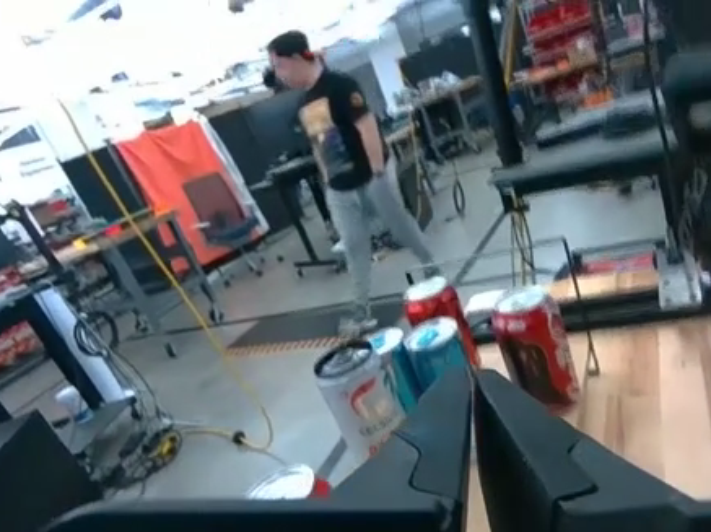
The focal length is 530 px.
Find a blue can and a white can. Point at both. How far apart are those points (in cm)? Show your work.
Blue can: at (435, 347), depth ≈ 46.1 cm
White can: at (362, 401), depth ≈ 42.8 cm
Gap across the image ≈ 7.3 cm
Depth gap = 46.1 − 42.8 = 3.3 cm
Total distance = √(gap across the image² + depth gap²) = √(7.3² + 3.3²) = 8.0 cm
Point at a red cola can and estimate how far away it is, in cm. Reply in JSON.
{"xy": [430, 298], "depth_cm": 60.0}
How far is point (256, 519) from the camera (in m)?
0.034
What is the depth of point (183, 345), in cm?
417.5
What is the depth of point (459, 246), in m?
3.957
